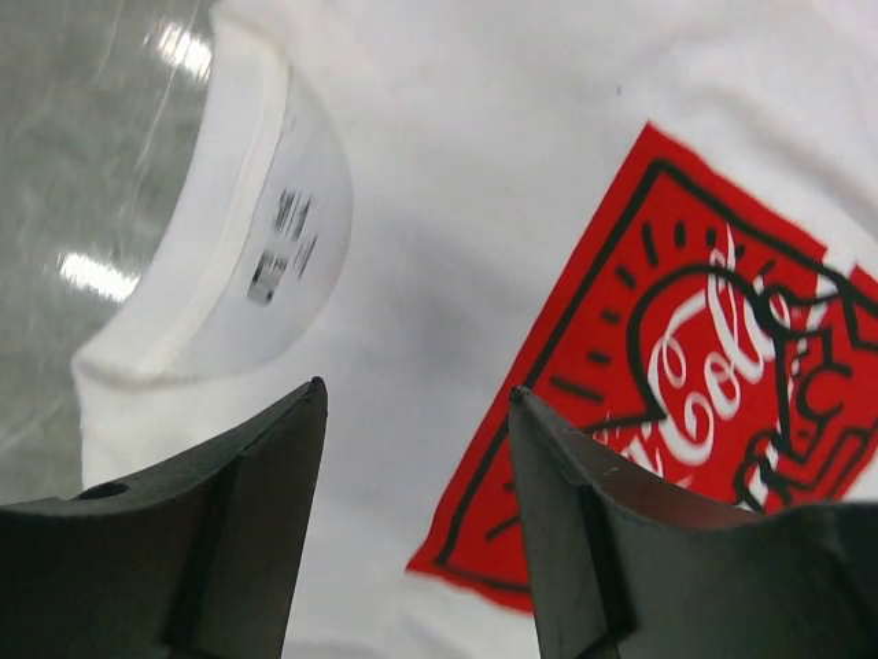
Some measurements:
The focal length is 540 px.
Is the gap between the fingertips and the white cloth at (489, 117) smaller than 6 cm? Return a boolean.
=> false
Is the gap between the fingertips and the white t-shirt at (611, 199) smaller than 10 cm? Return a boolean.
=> false
